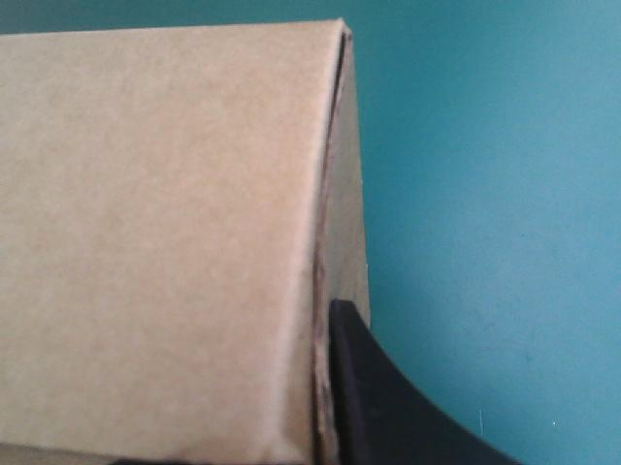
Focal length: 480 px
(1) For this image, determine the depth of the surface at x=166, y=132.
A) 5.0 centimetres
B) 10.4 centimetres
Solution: B
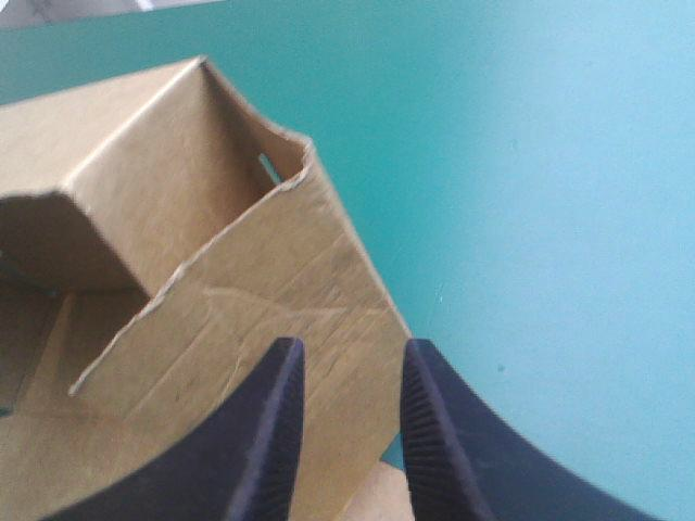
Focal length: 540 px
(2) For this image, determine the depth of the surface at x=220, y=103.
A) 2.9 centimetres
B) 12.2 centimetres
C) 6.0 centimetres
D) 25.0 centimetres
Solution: D
